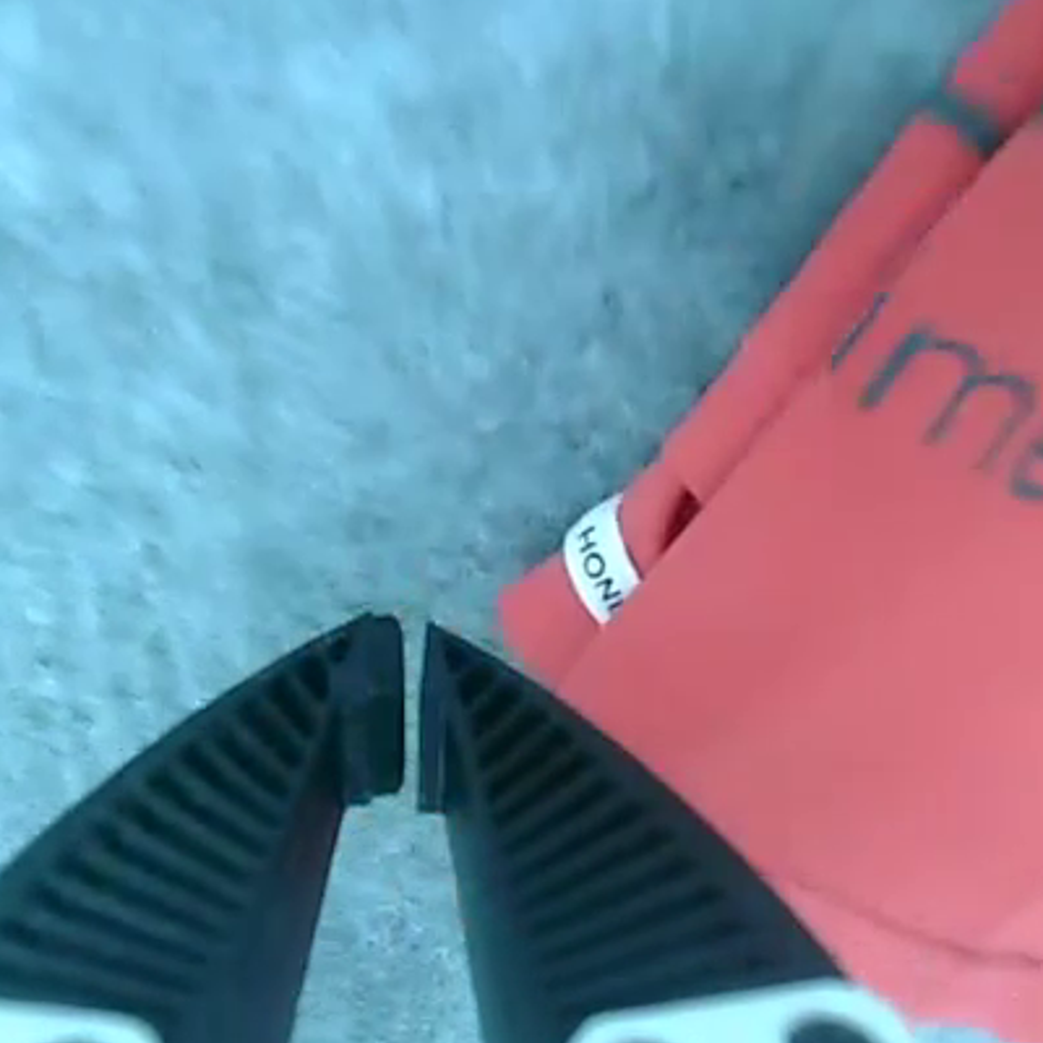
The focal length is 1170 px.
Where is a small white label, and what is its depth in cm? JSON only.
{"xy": [593, 561], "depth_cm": 16.5}
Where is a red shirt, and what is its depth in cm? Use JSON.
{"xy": [979, 619], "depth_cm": 15.5}
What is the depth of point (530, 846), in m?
0.098
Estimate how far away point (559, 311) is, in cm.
16.3
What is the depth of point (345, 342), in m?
0.168
